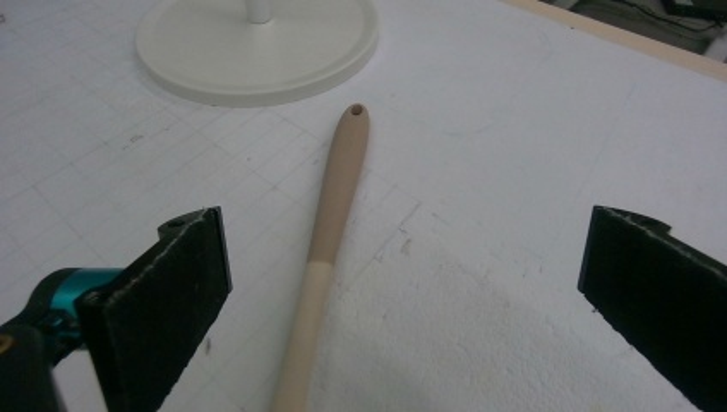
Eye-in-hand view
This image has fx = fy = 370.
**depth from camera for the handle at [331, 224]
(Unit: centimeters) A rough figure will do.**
That's 20 cm.

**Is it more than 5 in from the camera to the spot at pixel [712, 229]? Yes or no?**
Yes.

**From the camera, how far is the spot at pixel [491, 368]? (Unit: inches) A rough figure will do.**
The camera is 6 in from the spot at pixel [491, 368].

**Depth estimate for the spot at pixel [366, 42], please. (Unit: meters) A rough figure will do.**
The camera is 0.31 m from the spot at pixel [366, 42].

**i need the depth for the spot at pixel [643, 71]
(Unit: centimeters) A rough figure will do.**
Roughly 30 cm.

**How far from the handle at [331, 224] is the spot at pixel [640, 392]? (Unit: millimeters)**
Just about 157 mm.

